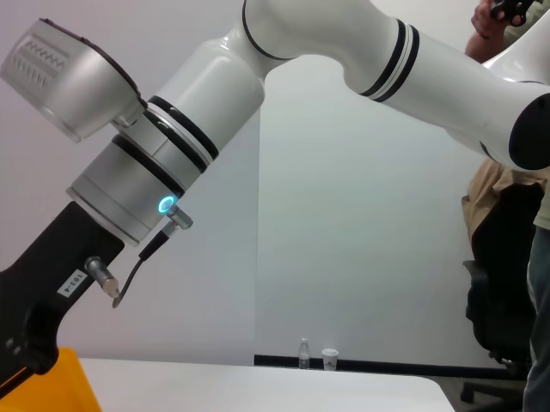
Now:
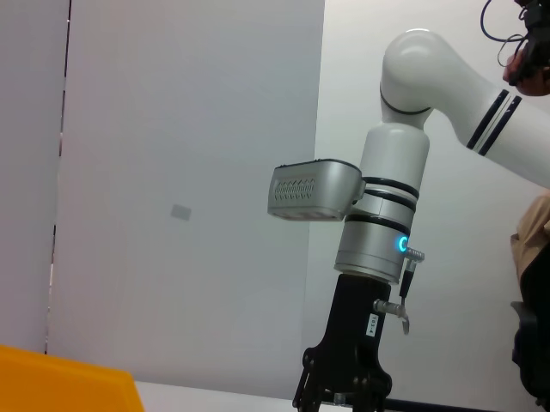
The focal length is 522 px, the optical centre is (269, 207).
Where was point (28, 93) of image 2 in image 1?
out of view
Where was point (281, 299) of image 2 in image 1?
[233, 269]
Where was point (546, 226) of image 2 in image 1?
[494, 186]
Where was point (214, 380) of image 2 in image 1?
[170, 353]
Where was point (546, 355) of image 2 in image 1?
[497, 310]
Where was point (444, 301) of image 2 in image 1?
[401, 264]
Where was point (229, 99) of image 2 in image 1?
[170, 69]
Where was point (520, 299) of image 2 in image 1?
[471, 258]
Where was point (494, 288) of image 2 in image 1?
[447, 249]
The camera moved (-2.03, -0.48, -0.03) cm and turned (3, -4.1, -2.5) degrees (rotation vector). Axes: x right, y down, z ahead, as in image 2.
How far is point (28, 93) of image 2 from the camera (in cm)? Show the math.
In image 1: out of view, so can't triangulate
Depth ≈ 72.6 cm
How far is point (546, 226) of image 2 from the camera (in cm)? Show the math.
In image 1: (494, 186)
Lens distortion: small
With the camera's turn undone = (494, 186) rotated by (-3, 4.1, 2.5) degrees = (540, 224)
Parallax in x = 540 − 546 = -6 px, too small to triangulate
Depth ≈ 238.8 cm
